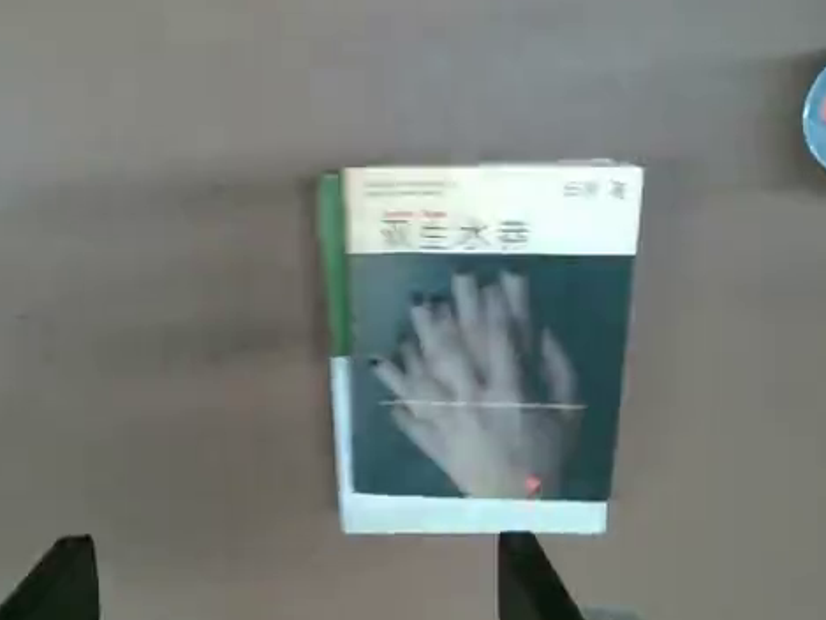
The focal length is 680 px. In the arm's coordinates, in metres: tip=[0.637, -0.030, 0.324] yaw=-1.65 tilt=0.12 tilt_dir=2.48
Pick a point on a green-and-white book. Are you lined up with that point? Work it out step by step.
Green-and-white book: at (337, 295)
Going straight down, the gripper lands at: (357, 292)
Offset right in the image ≈ -0.014 m
Offset up in the image ≈ -0.005 m
Image right, in the arm's axes = (cos(yaw), sin(yaw)) = (cos(-1.65), sin(-1.65)) = (-0.079, -0.997)
Image up, in the arm's axes = (-sin(yaw), cos(yaw)) = (0.997, -0.079)
Move = offset right × image right + offset up × image up = -0.014 × (-0.079, -0.997) + (-0.005) × (0.997, -0.079) = (-0.004, 0.014) m
Goal = tip + move = (0.637, -0.030) + (-0.004, 0.014) = (0.633, -0.016) m
Length of the move = √((-0.004)² + 0.014²) = 0.015 m
Lined up (within 0.02 m)? 0.015 < 0.02, so yes
